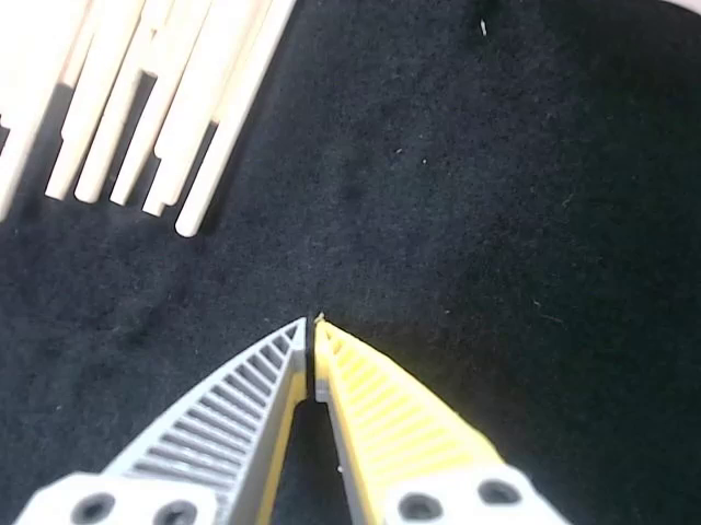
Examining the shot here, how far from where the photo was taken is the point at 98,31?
16.3 cm

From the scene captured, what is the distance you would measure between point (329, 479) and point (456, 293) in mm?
67

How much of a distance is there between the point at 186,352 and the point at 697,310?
0.493ft

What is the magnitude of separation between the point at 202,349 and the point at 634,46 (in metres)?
0.158

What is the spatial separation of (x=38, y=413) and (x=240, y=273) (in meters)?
0.077

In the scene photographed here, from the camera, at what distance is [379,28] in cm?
15.1

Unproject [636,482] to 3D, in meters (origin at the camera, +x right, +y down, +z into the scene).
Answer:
(0.083, 0.063, 0.138)

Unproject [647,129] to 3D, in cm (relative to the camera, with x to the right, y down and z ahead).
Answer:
(8.8, -3.6, 14.3)

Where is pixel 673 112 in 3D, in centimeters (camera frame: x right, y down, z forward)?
(9.6, -4.1, 14.2)

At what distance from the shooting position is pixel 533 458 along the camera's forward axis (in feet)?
0.460

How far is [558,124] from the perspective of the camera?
14.5cm

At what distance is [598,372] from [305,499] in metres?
0.093

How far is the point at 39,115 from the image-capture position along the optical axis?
0.165 meters

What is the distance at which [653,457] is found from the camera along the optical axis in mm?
138

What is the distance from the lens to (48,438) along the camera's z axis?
0.515 ft

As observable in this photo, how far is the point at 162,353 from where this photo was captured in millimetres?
159

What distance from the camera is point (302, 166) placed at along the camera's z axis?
6.06 inches

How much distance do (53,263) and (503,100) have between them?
151mm
